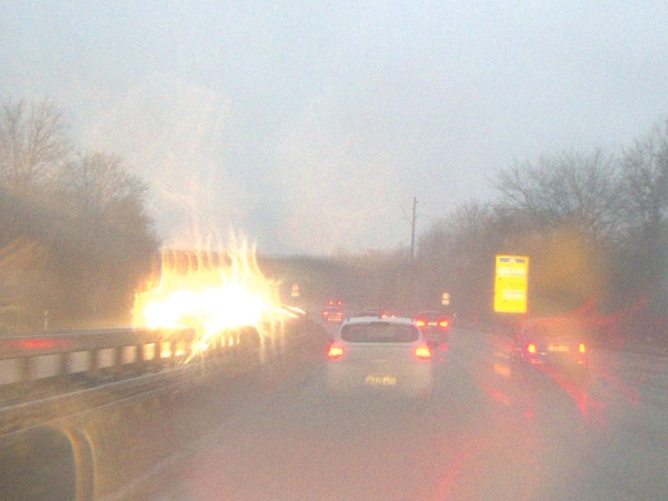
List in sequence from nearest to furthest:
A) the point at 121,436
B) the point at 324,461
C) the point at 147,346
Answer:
the point at 121,436 → the point at 147,346 → the point at 324,461

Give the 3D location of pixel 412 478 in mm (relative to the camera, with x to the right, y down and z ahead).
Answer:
(1140, 3185, 18392)

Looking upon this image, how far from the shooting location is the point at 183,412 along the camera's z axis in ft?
62.0

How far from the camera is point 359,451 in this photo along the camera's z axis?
60.4 ft

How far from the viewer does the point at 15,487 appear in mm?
10310

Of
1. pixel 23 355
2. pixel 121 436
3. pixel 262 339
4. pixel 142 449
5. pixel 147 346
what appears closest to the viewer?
pixel 23 355

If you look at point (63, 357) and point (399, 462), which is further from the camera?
point (399, 462)

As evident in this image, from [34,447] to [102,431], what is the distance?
8.56 ft

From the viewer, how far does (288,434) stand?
18.5m

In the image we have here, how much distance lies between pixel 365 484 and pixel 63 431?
6.13 metres

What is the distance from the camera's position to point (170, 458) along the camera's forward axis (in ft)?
42.7

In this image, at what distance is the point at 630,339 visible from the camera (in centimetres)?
2826

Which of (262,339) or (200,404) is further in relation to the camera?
(262,339)

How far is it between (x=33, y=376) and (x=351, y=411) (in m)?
7.20

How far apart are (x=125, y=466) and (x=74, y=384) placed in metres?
1.62

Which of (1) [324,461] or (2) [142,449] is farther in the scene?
(1) [324,461]

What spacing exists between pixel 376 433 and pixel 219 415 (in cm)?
235

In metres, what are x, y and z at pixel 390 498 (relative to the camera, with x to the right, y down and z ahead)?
(0.83, 3.45, 18.38)

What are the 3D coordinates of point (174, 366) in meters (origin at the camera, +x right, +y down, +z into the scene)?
(-2.45, 1.71, 19.73)

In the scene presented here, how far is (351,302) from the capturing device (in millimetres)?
18566

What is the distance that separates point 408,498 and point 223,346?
788cm

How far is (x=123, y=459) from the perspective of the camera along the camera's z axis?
12.5 m

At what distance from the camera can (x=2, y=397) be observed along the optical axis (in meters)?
11.9
